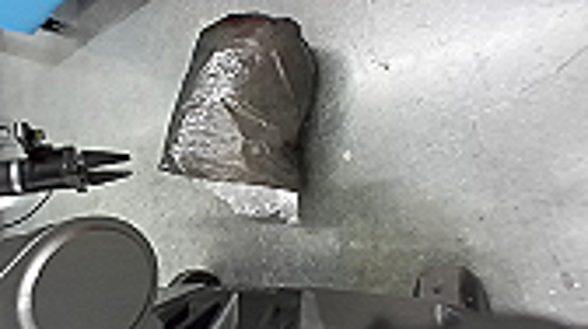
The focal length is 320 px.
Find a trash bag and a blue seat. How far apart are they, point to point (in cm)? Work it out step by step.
Trash bag: pixel (243, 106), depth ≈ 51.5 cm
Blue seat: pixel (26, 15), depth ≈ 125.2 cm
Gap across the image ≈ 110.0 cm
Depth gap = 125.2 - 51.5 = 73.7 cm
Straight-line distance = √(gap across the image² + depth gap²) = √(110.0² + 73.7²) = 132.4 cm
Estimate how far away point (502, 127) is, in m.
0.464
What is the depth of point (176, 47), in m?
0.936
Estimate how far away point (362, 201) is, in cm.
58.5
